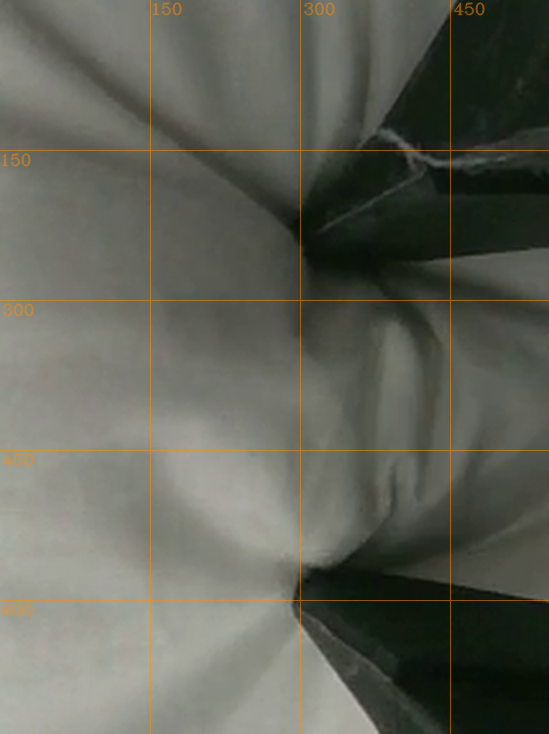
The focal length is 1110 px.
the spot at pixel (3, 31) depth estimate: 11 cm
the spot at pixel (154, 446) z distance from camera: 12 cm
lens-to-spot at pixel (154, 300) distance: 12 cm
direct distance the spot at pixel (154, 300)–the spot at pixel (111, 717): 5 cm
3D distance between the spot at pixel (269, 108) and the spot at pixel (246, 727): 8 cm
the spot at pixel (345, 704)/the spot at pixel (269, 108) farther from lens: the spot at pixel (345, 704)
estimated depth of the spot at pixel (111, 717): 13 cm
